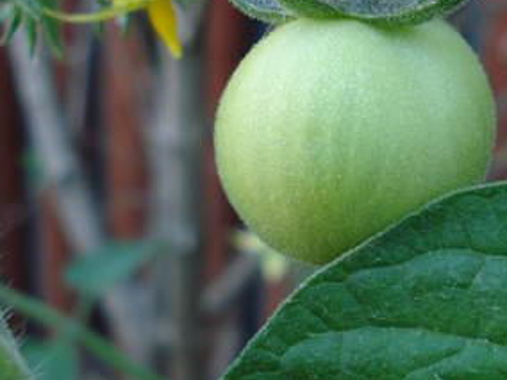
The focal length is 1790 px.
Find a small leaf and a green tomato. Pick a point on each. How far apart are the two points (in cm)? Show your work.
Small leaf: pixel (109, 264), depth ~ 35.0 cm
Green tomato: pixel (350, 131), depth ~ 15.7 cm
Gap in the image plane ~ 5.4 cm
Depth gap = 35.0 - 15.7 = 19.3 cm
Total distance = sqrt(gap in the image plane**2 + depth gap**2) = sqrt(5.4**2 + 19.3**2) = 20.0 cm
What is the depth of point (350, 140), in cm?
15.7
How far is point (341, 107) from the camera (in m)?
0.158
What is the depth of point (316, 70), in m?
0.159
